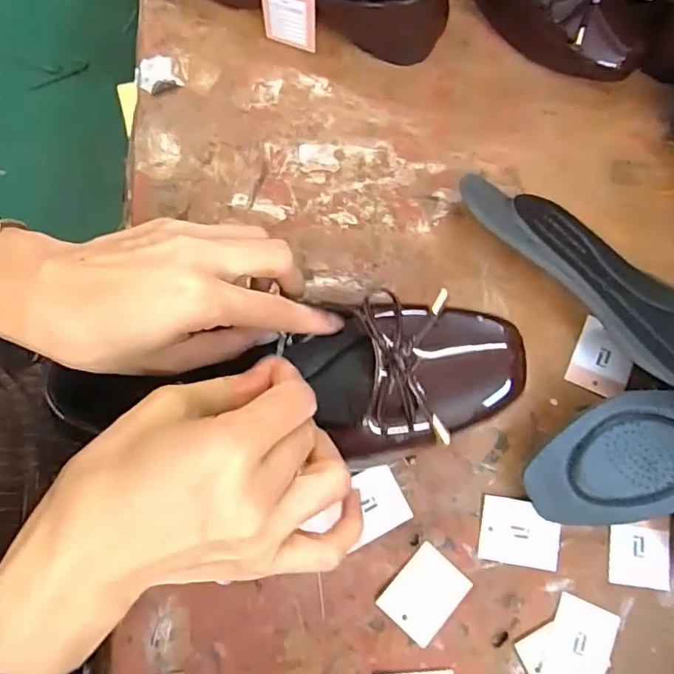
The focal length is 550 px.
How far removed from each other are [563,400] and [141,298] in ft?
0.927

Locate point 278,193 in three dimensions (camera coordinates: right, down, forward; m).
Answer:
(-0.042, -0.105, 0.403)

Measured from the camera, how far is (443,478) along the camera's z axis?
1.206 feet

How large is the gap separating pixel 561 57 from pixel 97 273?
0.359 metres

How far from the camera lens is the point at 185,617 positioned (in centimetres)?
34.7

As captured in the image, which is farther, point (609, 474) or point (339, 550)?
point (609, 474)

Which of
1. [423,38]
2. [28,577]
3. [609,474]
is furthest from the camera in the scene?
[423,38]

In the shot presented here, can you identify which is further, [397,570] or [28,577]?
[397,570]

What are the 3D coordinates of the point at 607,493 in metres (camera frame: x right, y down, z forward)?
(0.168, 0.097, 0.344)

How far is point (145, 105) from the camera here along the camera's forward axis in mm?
411

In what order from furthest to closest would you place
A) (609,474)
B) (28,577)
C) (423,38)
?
1. (423,38)
2. (609,474)
3. (28,577)

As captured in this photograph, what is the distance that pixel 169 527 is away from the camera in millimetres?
203

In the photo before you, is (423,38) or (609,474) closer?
(609,474)

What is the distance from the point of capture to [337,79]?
41.9 cm

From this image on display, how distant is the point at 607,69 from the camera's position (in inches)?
15.80

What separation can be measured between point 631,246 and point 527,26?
0.177 meters

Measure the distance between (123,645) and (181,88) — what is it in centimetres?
38.3

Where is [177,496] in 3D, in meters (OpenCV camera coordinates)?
(-0.057, 0.057, 0.200)

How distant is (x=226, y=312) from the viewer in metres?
0.251

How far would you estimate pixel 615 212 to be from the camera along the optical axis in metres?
0.407

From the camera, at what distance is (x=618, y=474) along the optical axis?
0.344m

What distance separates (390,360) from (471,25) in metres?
0.309

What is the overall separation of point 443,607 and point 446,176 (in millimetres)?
293
